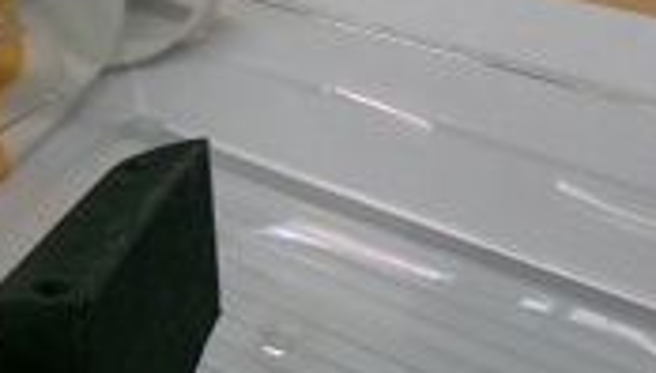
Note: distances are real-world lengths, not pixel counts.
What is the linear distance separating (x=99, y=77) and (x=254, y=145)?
9.4 centimetres

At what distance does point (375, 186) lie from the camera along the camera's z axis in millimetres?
327

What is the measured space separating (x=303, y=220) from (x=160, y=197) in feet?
0.75

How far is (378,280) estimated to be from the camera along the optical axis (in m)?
0.29

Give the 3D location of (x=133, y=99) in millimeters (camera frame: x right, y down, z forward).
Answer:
(-86, -40, 379)

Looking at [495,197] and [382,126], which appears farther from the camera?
[382,126]

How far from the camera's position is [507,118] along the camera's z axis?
0.36 metres

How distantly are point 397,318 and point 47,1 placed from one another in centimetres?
20.2

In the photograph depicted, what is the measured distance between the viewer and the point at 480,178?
0.33 metres

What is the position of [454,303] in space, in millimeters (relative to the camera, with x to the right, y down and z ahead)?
(43, 40, 279)

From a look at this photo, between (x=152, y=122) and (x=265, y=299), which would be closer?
(x=265, y=299)

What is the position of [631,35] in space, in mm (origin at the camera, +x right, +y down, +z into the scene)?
(160, -79, 414)

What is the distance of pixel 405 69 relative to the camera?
0.39 m

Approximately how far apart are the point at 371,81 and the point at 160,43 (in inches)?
4.19

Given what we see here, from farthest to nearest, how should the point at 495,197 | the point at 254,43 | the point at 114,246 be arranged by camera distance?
the point at 254,43
the point at 495,197
the point at 114,246

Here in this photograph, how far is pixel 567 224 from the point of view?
1.006ft

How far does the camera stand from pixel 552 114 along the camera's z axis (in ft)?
1.18

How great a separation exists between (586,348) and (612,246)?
0.05 meters

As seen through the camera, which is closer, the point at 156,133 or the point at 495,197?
the point at 495,197

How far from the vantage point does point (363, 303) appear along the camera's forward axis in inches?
11.05

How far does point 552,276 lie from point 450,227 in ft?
0.14

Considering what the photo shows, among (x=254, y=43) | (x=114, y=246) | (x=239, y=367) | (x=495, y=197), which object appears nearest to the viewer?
(x=114, y=246)

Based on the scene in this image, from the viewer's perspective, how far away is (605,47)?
0.41m
